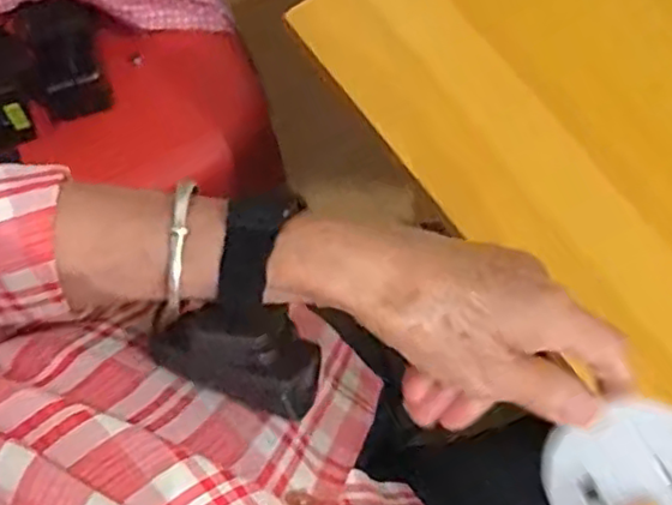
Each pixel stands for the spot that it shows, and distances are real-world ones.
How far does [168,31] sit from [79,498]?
0.589 metres

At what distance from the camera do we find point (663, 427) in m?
0.318

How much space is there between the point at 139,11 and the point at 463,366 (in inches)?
20.65

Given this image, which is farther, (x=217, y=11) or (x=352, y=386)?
(x=217, y=11)

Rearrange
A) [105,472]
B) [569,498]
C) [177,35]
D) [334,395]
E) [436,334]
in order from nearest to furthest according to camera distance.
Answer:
[105,472] → [436,334] → [569,498] → [334,395] → [177,35]

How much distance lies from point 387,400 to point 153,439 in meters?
0.237

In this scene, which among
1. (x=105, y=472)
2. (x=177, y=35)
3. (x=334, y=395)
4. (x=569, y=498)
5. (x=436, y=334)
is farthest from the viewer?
(x=177, y=35)

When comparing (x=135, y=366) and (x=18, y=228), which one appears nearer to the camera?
(x=18, y=228)

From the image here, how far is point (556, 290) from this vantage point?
0.298 meters

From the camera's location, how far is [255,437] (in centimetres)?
31.0

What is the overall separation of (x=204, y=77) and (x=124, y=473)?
550 mm

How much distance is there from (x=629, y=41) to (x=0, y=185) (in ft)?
1.359

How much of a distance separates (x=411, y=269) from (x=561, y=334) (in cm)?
7.3

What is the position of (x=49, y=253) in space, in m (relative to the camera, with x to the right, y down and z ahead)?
(-0.114, 0.001, 0.289)

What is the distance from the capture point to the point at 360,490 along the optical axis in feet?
1.125

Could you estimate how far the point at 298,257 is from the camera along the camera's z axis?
278 mm

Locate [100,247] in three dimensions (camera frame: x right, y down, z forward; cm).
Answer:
(-9.3, -0.2, 28.7)

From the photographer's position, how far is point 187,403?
0.309m

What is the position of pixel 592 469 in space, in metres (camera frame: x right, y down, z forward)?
(0.111, 0.095, 0.322)

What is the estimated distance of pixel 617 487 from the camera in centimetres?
31.7

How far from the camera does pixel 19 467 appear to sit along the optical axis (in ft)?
0.708

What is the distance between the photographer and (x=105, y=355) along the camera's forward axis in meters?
0.322

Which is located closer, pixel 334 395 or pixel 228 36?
pixel 334 395
